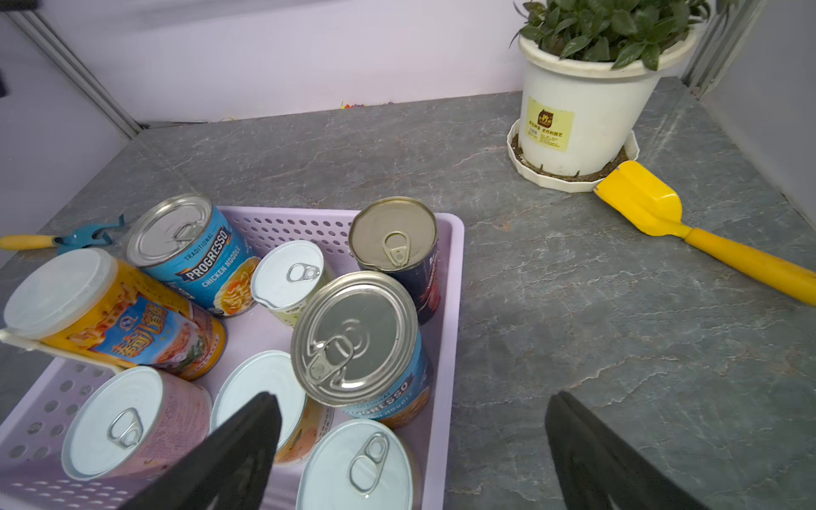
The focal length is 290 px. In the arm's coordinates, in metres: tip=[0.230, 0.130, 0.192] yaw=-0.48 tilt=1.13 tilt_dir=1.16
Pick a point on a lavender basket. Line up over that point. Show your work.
Lavender basket: at (450, 273)
Where the gripper would land: (435, 446)
Error right in the image ≈ 0.017 m
Error up in the image ≈ 0.113 m
Image right, in the arm's axes = (cos(yaw), sin(yaw)) = (cos(-0.48), sin(-0.48)) = (0.887, -0.462)
Image up, in the arm's axes = (-sin(yaw), cos(yaw)) = (0.462, 0.887)
Move = error right * image right + error up * image up = 0.017 * (0.887, -0.462) + 0.113 * (0.462, 0.887) = (0.067, 0.092) m
New position = tip + move = (0.230, 0.130) + (0.067, 0.092) = (0.297, 0.222) m
Distance to move = sqrt(0.067^2 + 0.092^2) = 0.114 m
Lined up before moving (within 0.02 m)? 0.114 >= 0.02, so no
